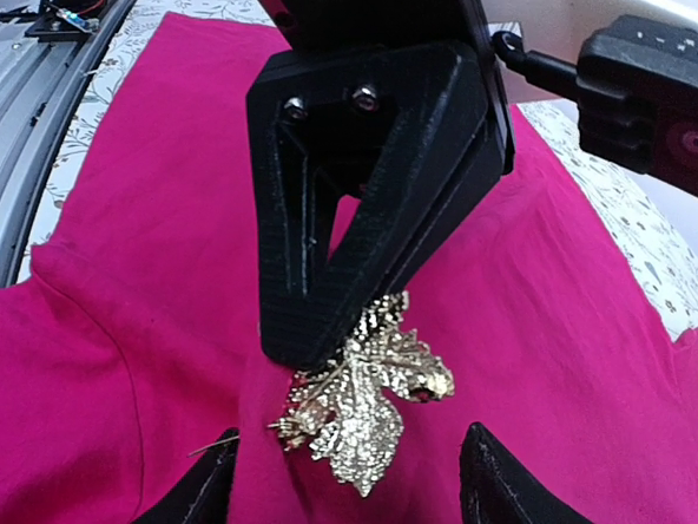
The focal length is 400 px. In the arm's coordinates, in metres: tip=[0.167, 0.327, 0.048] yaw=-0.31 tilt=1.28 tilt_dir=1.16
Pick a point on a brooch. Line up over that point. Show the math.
Brooch: at (369, 411)
Spot straight below the gripper: (354, 444)
Gap right in the image ≈ -0.006 m (measured in the arm's xy plane; from this camera angle, the point appears right of the landing spot)
Gap up in the image ≈ -0.002 m
Image right, in the arm's axes = (cos(yaw), sin(yaw)) = (cos(-0.31), sin(-0.31)) = (0.952, -0.305)
Image up, in the arm's axes = (-sin(yaw), cos(yaw)) = (0.305, 0.952)
Move = gap right × image right + gap up × image up = -0.006 × (0.952, -0.305) + (-0.002) × (0.305, 0.952) = (-0.006, 0.000) m
New position = tip + move = (0.167, 0.327) + (-0.006, 0.000) = (0.161, 0.327) m
Length of the move = √((-0.006)² + 0.000²) = 0.006 m
Lined up before the move (within 0.02 m)? 0.006 < 0.02, so yes
